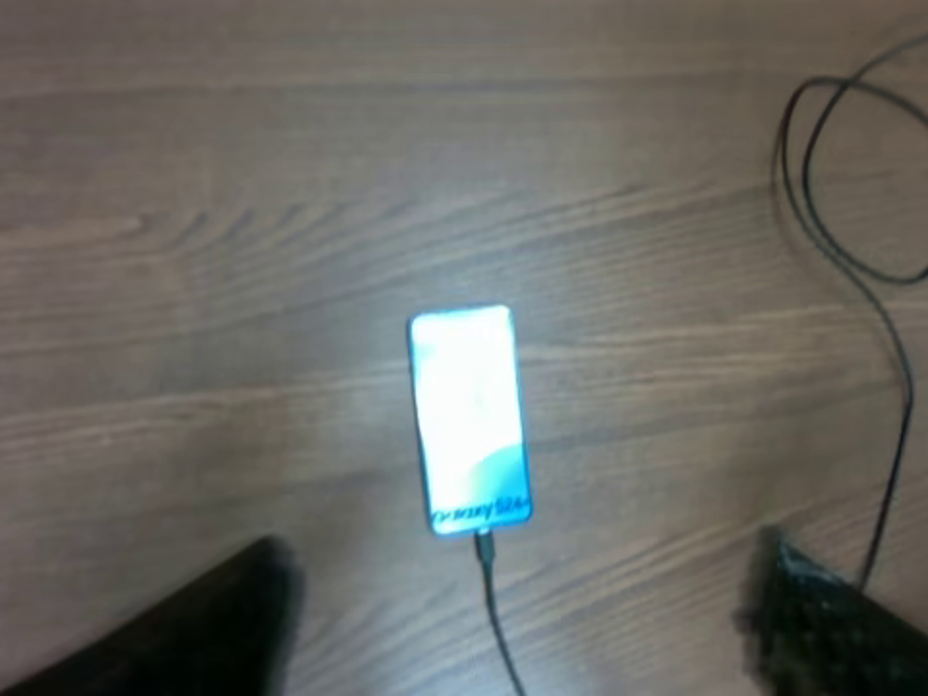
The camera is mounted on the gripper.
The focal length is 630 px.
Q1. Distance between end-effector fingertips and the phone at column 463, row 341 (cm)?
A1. It's 36.7 centimeters.

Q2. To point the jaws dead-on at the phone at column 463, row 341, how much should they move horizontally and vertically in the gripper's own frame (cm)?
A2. It's 5.0 centimeters to the left and 12.4 centimeters down.

